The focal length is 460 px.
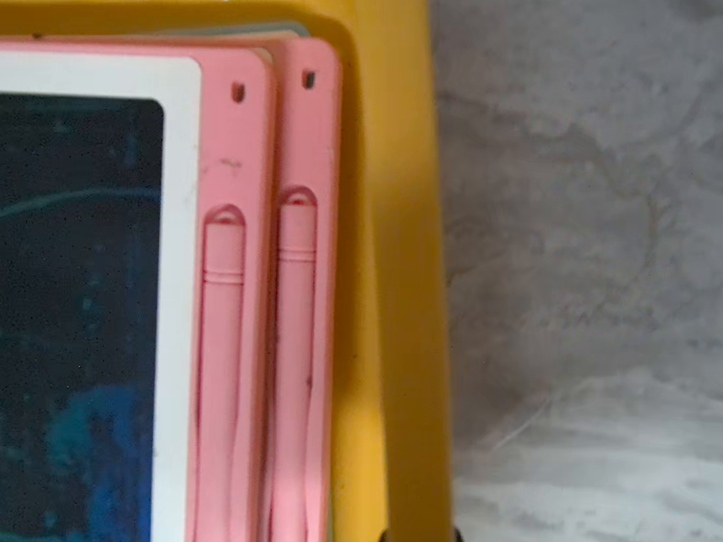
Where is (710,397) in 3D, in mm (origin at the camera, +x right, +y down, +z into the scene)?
(88, 30, 103)

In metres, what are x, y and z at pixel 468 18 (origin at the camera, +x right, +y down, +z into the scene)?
(0.028, -0.059, 0.116)

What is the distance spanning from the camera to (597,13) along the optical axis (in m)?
0.109

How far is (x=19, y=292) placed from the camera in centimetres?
12.2

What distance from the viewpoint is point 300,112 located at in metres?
0.109

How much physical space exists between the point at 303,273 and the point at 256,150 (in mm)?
27

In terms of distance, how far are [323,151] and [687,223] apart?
0.090 meters

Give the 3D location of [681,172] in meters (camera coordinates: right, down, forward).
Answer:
(0.079, -0.023, 0.105)

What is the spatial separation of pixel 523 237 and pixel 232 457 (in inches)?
3.37

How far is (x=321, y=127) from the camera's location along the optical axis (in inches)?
4.25

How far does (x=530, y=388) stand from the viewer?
0.370 ft

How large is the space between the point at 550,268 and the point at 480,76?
49mm

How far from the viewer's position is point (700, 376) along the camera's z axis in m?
0.103

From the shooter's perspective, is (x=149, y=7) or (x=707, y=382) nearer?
(x=707, y=382)

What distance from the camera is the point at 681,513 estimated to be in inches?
4.11

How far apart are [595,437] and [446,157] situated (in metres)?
0.078

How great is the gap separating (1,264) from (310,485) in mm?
89

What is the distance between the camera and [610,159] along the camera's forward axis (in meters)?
0.108

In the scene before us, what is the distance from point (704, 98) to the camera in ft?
0.340
